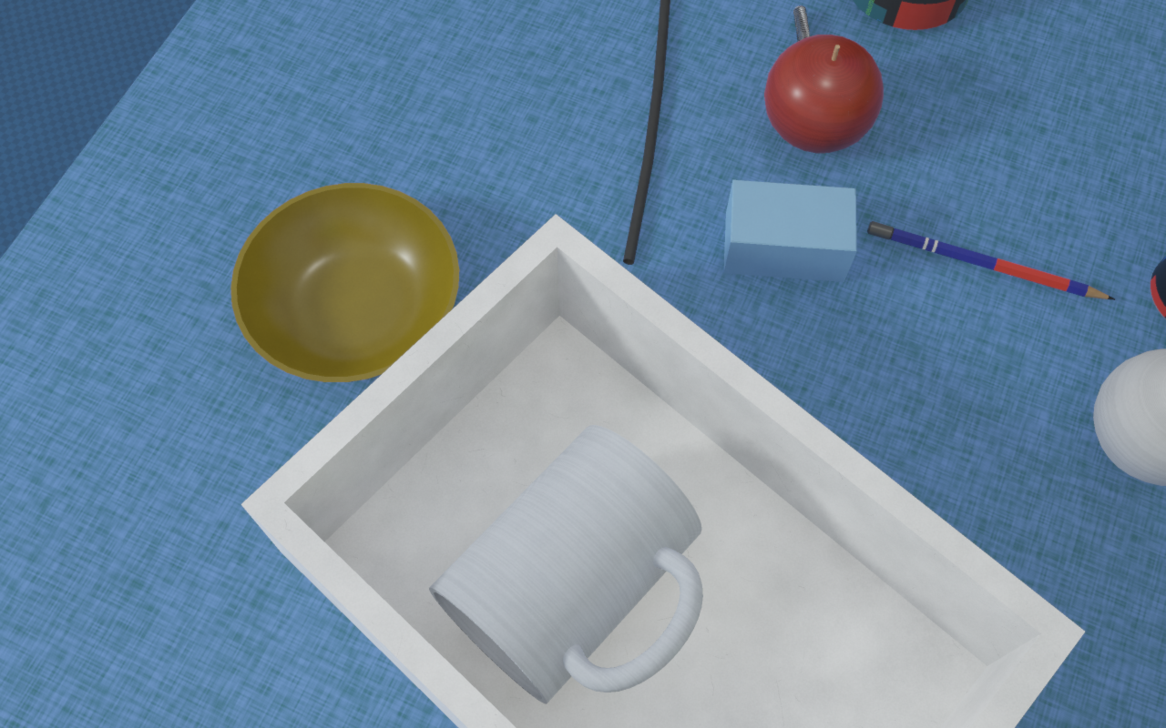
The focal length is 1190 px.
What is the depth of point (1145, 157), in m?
0.680
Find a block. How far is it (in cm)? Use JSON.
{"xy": [790, 230], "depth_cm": 62.0}
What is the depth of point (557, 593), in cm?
50.0
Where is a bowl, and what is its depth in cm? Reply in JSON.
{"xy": [343, 281], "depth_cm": 64.1}
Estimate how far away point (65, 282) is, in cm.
64.5
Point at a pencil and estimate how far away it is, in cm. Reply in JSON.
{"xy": [985, 261], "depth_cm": 64.4}
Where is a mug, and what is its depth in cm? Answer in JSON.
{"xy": [577, 569], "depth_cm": 50.4}
